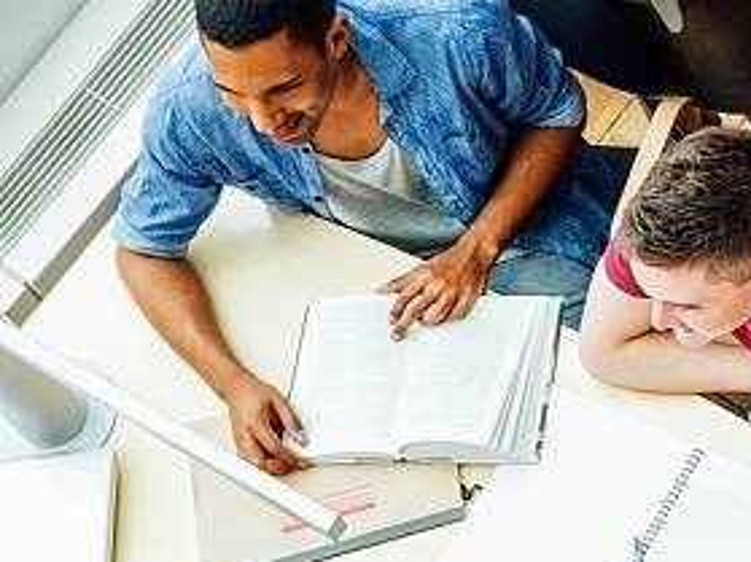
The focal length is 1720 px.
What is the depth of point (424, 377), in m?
2.34
